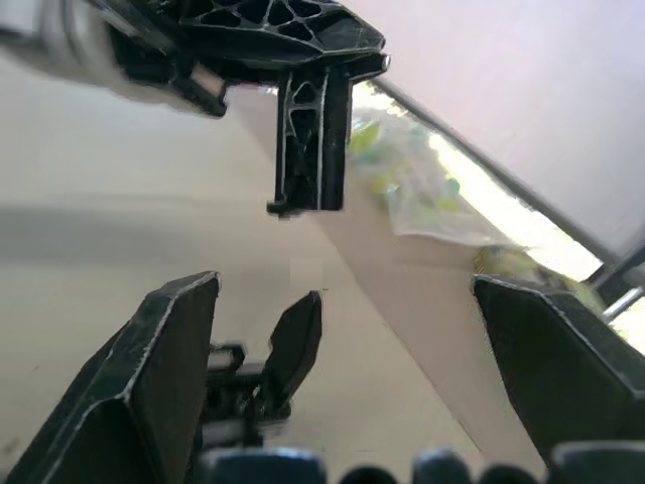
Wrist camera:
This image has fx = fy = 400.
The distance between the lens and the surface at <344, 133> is 14.6 centimetres.
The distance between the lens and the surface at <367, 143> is 62.5 centimetres.
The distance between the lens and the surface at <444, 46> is 94.1 centimetres.
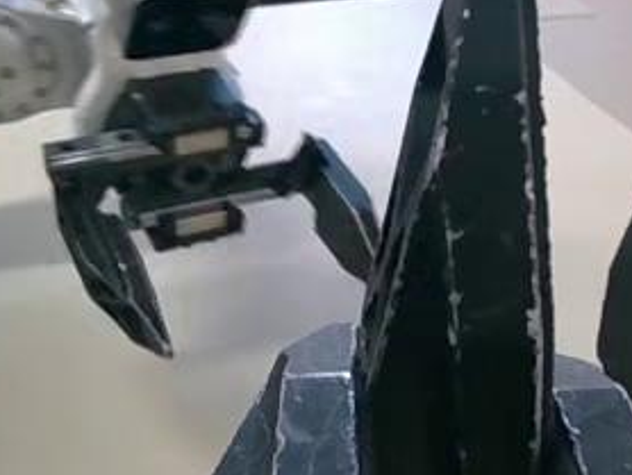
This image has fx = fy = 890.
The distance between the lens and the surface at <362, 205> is 32.9 centimetres.
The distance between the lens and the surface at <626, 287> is 18.3 centimetres.
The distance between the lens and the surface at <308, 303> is 37.4 centimetres.
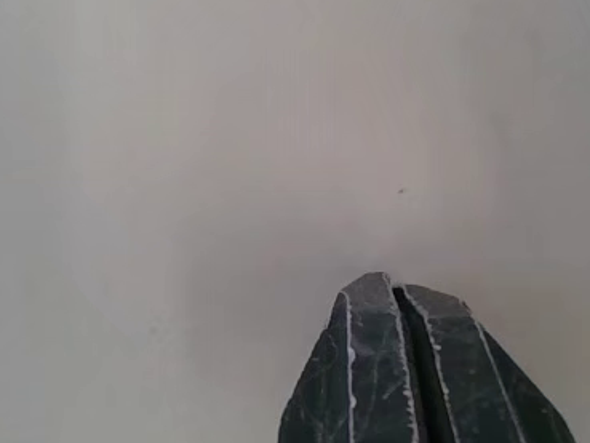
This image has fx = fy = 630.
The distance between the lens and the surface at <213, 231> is 11.6 centimetres.
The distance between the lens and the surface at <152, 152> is 12.2 centimetres.
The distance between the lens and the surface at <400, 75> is 11.2 centimetres.
